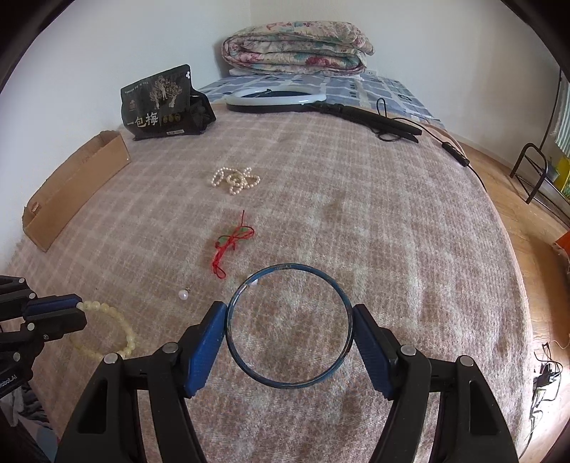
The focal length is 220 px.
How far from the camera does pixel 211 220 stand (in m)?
0.214

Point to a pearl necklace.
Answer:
[234,180]

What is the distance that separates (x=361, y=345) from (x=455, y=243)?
184 mm

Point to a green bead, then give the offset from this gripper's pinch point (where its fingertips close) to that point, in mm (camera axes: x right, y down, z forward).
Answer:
(231,242), offset (-49, -41, 59)

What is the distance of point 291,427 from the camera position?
107 mm

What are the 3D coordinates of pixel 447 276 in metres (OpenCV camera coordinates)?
(0.154, 0.028, 0.166)

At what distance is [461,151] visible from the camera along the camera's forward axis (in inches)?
14.48

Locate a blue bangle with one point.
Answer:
[343,302]

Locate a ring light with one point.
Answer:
(277, 98)

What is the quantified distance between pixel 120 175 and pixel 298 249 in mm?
352

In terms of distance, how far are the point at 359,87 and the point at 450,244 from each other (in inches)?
32.53

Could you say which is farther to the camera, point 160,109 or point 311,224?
point 160,109

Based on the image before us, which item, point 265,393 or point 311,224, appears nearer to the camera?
point 265,393

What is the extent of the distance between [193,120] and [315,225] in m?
0.322

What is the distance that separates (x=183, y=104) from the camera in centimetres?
30.8

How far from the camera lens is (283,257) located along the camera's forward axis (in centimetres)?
18.5

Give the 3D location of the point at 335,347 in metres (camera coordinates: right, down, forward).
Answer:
(0.035, 0.071, 0.141)

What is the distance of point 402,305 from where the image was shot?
0.508ft

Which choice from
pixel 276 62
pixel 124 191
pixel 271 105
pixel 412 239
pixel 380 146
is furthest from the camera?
pixel 276 62

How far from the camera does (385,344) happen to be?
3.02 inches

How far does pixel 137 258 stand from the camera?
0.615ft
